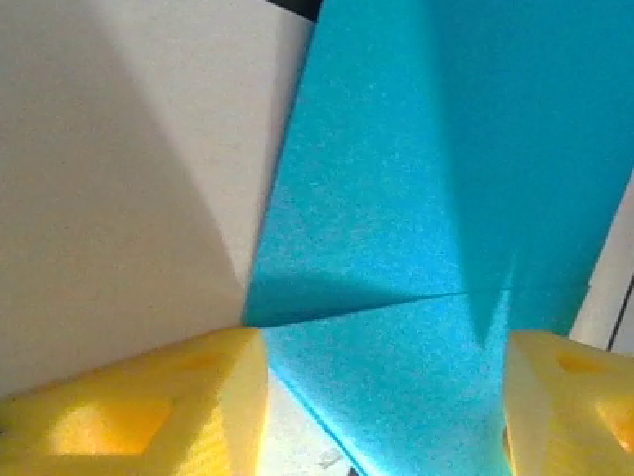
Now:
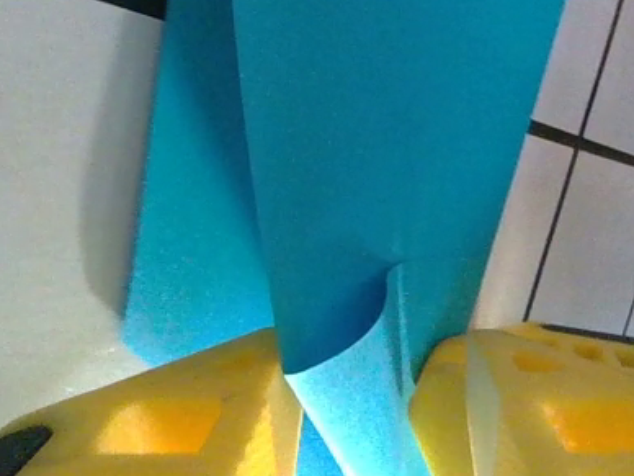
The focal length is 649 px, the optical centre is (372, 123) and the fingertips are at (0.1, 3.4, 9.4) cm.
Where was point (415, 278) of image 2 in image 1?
[518, 309]
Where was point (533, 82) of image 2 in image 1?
out of view
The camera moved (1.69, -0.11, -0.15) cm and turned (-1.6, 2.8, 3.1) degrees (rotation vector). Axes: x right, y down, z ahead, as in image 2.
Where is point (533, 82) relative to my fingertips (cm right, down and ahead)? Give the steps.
Same point in image 1: out of view, so can't triangulate
Depth by eye ≈ 14.9 cm
Right of the camera = (x − centre x) × depth ÷ focal length = (533 − 372) × 14.9 ÷ 649 = 3.7 cm
Down from the camera = (y − centre y) × depth ÷ focal length = (82 − 123) × 14.9 ÷ 649 = -0.9 cm
From the fingertips = (right, down, depth) − fingertips = (3.7, -0.9, 14.9) − (0.1, 3.4, 9.4) = (3.6, -4.3, 5.5) cm
Would the fingertips close on that exact spot? no
